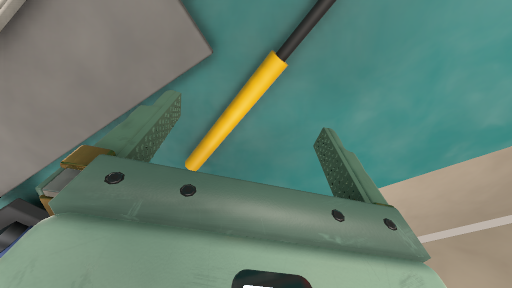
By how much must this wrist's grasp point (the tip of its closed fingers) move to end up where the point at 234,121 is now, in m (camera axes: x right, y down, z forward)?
(-0.018, -0.003, 0.028)

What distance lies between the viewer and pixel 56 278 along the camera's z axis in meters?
0.035

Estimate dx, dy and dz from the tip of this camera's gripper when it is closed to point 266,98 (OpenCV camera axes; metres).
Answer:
(0.012, -0.026, 0.033)

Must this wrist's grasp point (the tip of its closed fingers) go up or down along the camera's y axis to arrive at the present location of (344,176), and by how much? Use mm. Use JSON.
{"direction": "down", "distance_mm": 37}

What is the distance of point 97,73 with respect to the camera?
16.1cm

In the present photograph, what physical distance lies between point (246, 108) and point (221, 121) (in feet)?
0.092

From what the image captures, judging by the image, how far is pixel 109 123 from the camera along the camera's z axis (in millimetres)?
191

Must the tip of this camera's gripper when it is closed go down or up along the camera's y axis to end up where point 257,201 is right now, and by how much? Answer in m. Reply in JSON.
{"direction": "down", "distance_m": 0.036}

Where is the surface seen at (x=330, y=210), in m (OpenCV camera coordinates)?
(0.026, 0.023, 0.067)

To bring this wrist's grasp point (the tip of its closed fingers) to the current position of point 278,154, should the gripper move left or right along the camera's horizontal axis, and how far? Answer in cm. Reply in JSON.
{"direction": "right", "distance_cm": 2.9}

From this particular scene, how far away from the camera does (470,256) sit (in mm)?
1626

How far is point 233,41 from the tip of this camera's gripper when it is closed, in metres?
0.067

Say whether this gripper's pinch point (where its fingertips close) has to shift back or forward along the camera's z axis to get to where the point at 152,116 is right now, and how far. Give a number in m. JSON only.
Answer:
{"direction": "back", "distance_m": 0.047}

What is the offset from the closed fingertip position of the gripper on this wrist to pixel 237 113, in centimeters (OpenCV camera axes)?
(-1.5, -1.0, 2.2)

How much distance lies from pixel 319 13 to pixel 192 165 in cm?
18.0

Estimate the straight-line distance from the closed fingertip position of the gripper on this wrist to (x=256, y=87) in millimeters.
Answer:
31

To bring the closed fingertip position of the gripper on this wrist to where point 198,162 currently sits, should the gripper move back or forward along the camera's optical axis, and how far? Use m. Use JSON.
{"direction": "forward", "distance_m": 0.058}

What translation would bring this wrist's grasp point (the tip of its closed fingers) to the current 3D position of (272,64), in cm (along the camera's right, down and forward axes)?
(1.5, -4.4, -0.2)

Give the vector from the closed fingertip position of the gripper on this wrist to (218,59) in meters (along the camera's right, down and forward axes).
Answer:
(-0.030, -0.054, 0.012)
